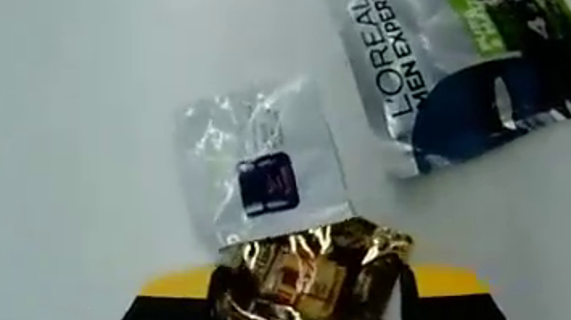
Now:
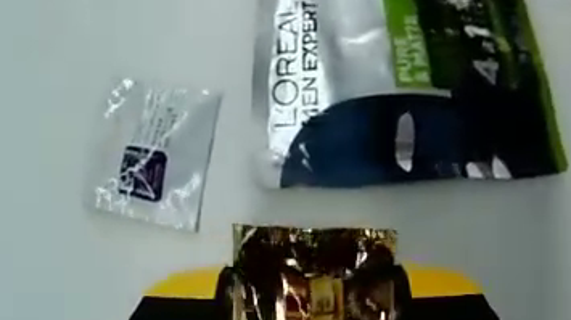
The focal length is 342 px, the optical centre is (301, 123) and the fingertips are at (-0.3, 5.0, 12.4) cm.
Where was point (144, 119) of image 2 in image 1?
[245, 131]
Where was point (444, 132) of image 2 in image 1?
[528, 88]
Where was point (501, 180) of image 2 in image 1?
out of view
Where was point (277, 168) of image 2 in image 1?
[409, 156]
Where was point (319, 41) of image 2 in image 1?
[401, 27]
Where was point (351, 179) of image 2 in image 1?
[474, 148]
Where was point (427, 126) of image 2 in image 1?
[514, 86]
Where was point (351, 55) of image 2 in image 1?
[434, 35]
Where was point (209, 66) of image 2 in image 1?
[287, 65]
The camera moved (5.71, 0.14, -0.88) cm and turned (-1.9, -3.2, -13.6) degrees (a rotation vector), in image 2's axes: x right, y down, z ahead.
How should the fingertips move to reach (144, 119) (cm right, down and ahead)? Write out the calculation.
Match in image 1: (245, 131)
Lens distortion: too large to triangulate
Estimated depth ≈ 14.8 cm
Right of the camera ≈ -7.3 cm
Down from the camera ≈ -0.2 cm
Offset = (right, down, depth) - fingertips = (-7.3, -0.2, 14.8) - (-0.3, 5.0, 12.4) = (-7.0, -5.2, 2.4) cm
Between the fingers? no
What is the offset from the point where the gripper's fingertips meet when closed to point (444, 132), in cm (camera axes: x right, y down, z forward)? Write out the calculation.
Match in image 1: (528, 88)
Lens distortion: too large to triangulate
Estimated depth ≈ 14.3 cm
Right of the camera ≈ 6.4 cm
Down from the camera ≈ 0.4 cm
Offset = (right, down, depth) - fingertips = (6.4, 0.4, 14.3) - (-0.3, 5.0, 12.4) = (6.7, -4.6, 1.9) cm
Between the fingers? no
